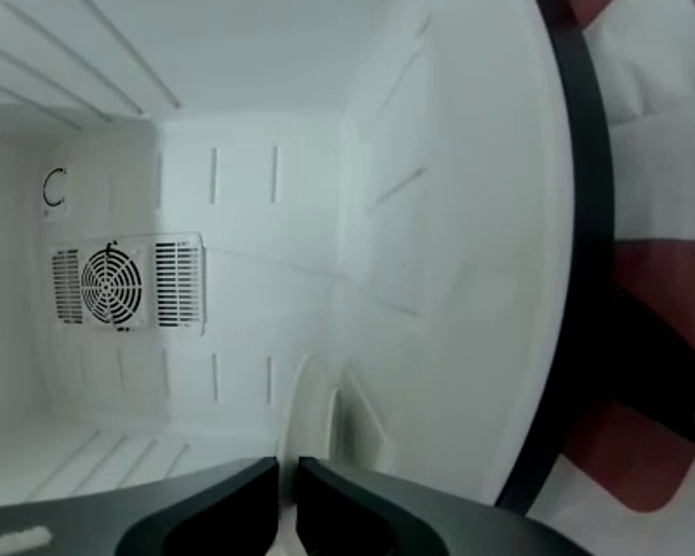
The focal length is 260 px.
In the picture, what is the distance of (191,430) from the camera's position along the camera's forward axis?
0.760ft

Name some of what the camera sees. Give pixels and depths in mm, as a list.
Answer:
- fan grille (112,284): 215 mm

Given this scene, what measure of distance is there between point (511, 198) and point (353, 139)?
0.193 m

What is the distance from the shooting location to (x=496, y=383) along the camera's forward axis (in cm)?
7.9

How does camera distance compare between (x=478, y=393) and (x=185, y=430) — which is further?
(x=185, y=430)

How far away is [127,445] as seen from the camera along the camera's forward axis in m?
0.181

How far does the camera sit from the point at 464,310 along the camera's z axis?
3.86 inches

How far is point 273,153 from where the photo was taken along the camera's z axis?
24.4cm

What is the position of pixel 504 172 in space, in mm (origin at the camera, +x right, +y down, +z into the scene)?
(52, -36, 83)

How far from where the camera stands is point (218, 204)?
238mm

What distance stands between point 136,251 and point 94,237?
61 millimetres

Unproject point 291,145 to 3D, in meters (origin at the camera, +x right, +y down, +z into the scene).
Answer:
(-0.050, -0.130, 0.246)

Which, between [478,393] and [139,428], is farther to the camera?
[139,428]

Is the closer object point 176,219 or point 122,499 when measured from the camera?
point 122,499

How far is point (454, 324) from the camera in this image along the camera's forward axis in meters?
0.103

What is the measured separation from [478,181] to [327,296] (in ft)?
0.605

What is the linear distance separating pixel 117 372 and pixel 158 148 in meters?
0.257

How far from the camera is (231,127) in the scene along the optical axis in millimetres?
235
